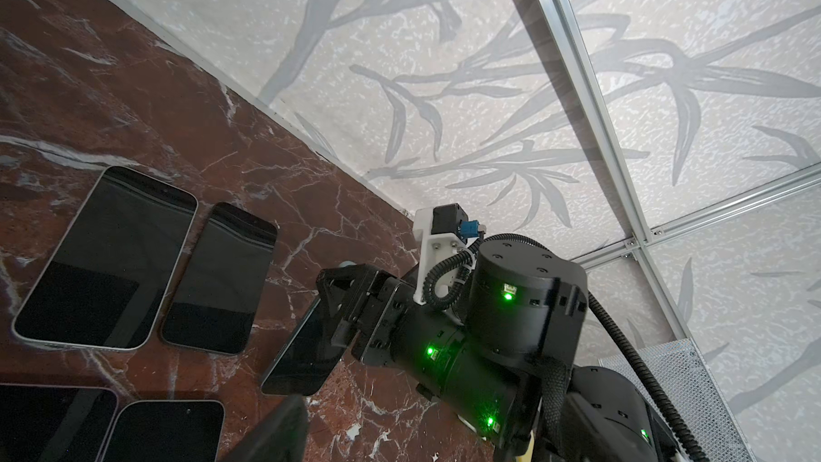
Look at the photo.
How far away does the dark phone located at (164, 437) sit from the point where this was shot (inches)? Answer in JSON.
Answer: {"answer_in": 9.3}
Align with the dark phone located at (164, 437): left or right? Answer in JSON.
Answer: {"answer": "left"}
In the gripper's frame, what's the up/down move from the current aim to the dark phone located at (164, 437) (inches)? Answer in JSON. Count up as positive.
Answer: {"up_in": -5.8}
